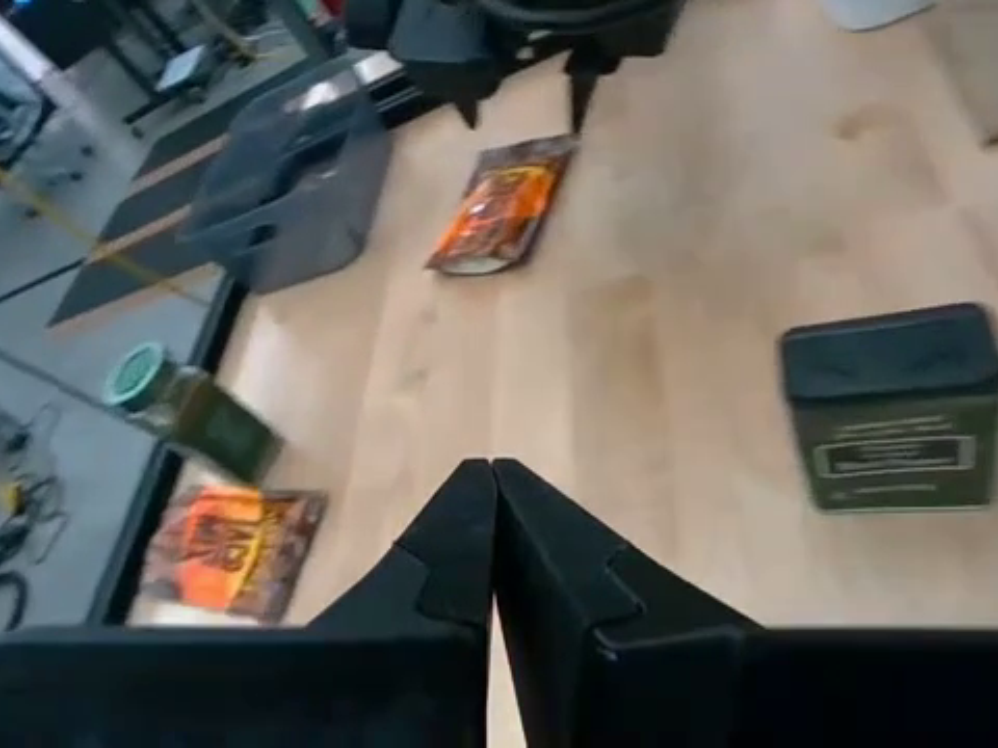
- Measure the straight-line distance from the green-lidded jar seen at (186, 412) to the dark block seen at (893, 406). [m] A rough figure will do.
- 0.35m.
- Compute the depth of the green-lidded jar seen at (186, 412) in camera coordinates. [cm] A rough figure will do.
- 40cm.
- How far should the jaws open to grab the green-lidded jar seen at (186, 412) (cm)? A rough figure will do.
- 5cm.
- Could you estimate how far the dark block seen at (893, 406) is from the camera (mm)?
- 204mm.
